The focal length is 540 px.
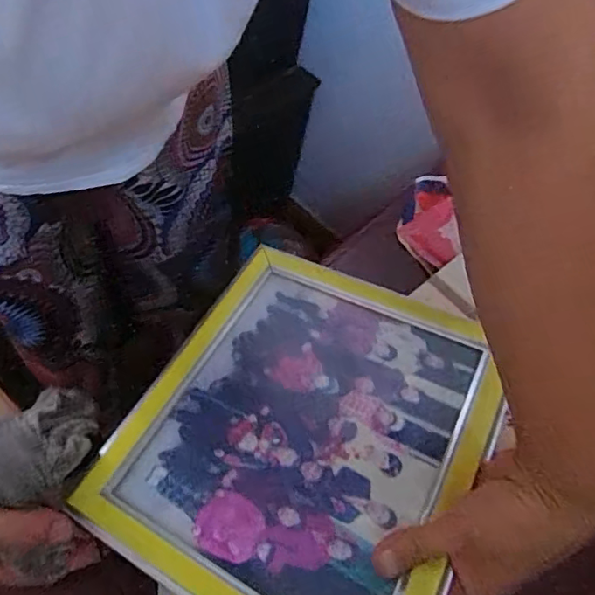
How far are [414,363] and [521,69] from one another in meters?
0.251

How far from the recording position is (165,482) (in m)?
0.393

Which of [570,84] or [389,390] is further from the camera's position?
[389,390]

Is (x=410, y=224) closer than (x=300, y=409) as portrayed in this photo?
No

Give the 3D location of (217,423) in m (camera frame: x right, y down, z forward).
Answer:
(-0.065, 0.098, 0.425)

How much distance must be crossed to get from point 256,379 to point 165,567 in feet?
0.503

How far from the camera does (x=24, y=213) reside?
50.0cm

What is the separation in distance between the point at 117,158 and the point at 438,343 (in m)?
0.307

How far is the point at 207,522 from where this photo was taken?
37.8cm

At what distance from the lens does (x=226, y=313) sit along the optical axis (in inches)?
19.13

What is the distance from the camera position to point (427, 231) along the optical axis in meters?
0.622

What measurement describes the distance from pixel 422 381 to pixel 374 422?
0.055 metres

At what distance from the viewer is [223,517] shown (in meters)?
0.380

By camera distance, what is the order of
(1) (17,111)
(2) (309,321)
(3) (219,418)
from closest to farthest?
1. (1) (17,111)
2. (3) (219,418)
3. (2) (309,321)

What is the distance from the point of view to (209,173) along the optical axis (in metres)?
0.618

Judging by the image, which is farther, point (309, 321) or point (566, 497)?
point (309, 321)

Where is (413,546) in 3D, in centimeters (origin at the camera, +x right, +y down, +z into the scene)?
(6.8, 15.2, 35.6)

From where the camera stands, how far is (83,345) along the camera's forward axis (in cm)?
75.0

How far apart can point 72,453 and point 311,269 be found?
26.9 centimetres

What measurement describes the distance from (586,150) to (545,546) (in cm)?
21.9

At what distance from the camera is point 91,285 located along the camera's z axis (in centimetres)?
69.2

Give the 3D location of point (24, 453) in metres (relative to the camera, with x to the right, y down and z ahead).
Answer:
(-0.188, 0.107, 0.354)

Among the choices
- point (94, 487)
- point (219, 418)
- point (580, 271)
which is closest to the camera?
point (580, 271)
